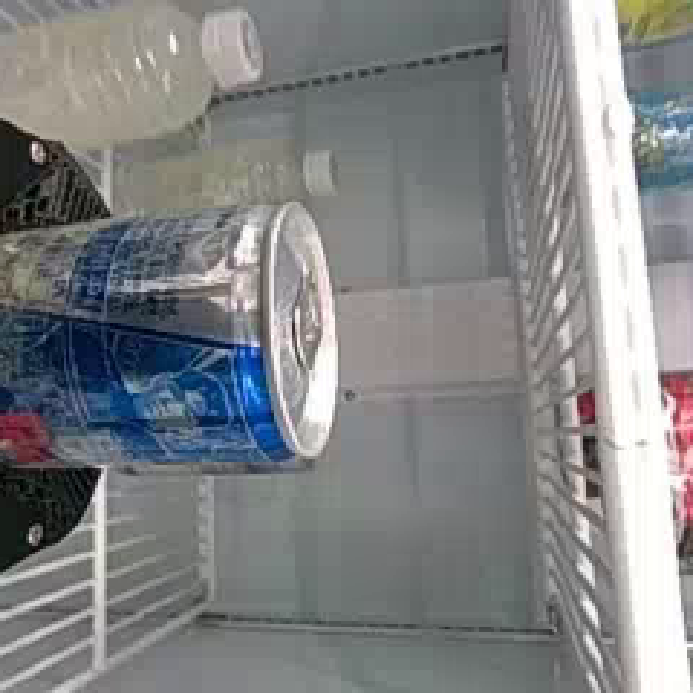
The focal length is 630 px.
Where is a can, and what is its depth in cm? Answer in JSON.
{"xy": [116, 342], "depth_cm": 11.1}
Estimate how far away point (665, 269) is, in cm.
48.1
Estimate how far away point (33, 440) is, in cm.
12.4
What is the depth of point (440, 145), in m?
0.557
